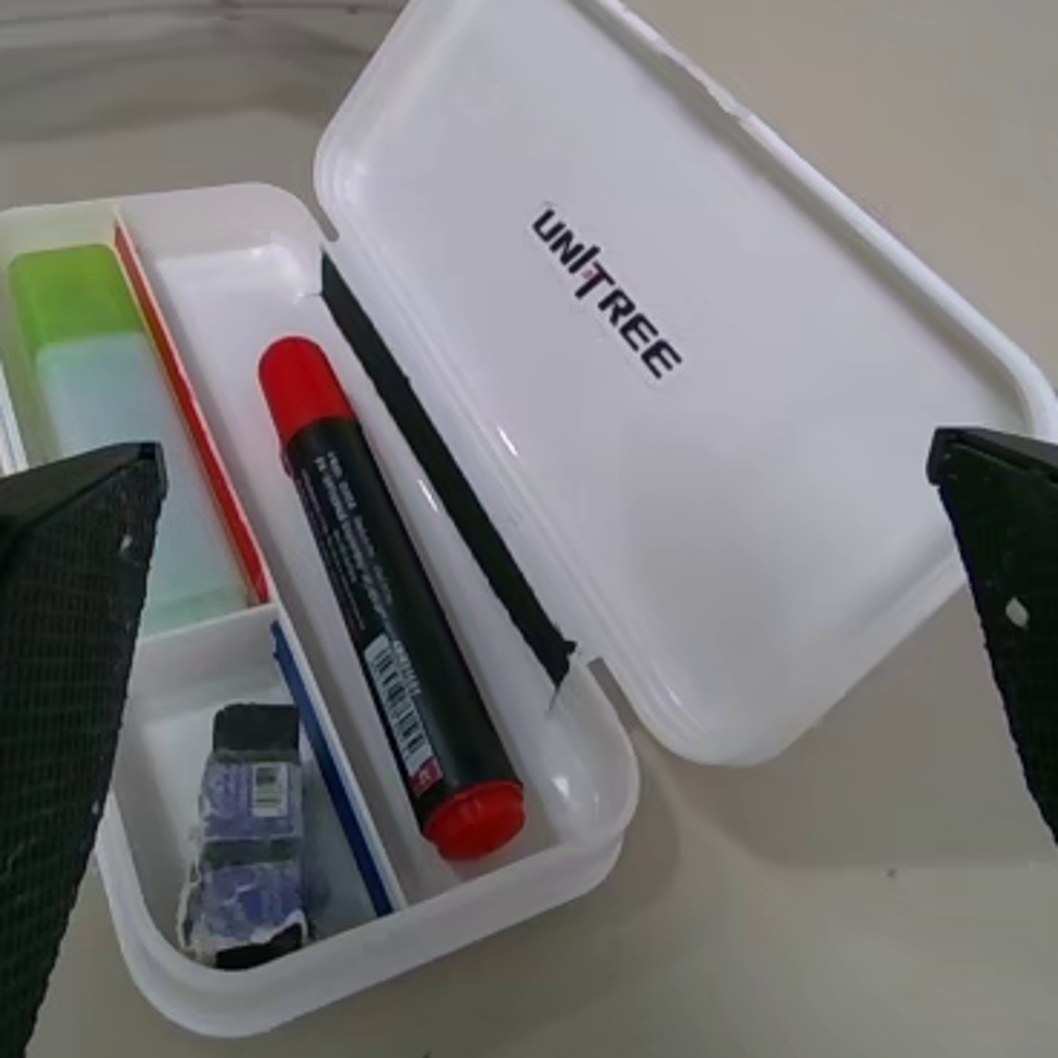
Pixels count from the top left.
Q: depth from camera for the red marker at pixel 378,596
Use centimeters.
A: ~21.8 centimeters
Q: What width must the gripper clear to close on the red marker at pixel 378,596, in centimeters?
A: ~1.8 centimeters
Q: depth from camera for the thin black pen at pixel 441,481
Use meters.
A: ~0.246 meters
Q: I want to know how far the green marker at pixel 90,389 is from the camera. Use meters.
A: ~0.252 meters
